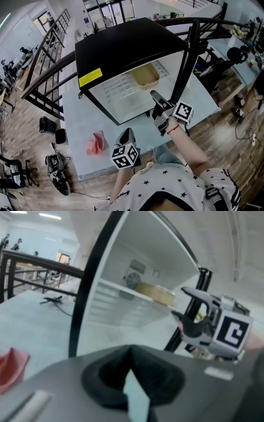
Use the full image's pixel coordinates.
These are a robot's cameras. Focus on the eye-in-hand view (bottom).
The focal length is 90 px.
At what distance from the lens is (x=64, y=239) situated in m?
2.430

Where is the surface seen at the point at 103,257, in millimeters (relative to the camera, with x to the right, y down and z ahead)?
(-47, -98, 117)

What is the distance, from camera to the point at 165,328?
0.392 m

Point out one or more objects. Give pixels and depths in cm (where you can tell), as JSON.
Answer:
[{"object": "container", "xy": [156, 293], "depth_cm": 24.9}, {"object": "cloth", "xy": [0, 369]}]

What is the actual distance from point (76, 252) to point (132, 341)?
5004 millimetres

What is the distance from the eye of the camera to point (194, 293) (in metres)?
0.177

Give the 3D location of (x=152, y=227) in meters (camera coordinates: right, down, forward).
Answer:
(0.055, -0.216, 0.140)

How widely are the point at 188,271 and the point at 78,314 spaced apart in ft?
1.367

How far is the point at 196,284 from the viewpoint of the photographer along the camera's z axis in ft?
0.968

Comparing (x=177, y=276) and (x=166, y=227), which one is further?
(x=177, y=276)

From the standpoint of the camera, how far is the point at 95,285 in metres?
0.136

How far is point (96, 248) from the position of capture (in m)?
0.105

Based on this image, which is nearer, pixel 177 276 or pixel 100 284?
pixel 100 284

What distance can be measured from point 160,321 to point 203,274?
29.0 centimetres

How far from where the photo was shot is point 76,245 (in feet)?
9.305

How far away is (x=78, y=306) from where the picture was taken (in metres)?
0.138

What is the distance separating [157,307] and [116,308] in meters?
0.213

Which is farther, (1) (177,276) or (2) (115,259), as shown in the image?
(1) (177,276)
